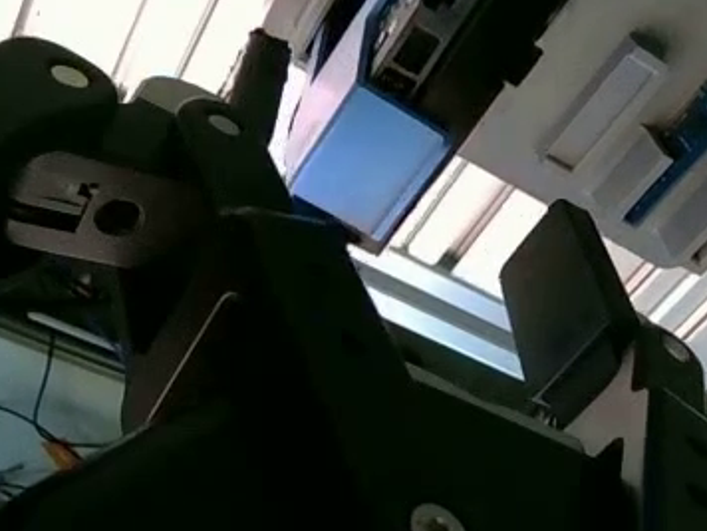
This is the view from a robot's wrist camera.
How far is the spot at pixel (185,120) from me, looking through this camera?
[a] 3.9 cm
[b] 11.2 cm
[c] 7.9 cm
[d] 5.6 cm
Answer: b
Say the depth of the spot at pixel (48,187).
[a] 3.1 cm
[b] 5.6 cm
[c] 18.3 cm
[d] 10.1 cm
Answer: d
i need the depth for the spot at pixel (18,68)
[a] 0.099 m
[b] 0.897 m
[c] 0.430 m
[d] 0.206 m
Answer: a
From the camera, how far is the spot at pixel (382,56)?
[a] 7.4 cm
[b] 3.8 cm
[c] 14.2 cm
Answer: c
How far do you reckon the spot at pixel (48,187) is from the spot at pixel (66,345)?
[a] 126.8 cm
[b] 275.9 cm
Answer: a
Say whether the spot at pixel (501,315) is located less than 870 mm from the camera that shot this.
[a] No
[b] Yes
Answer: b
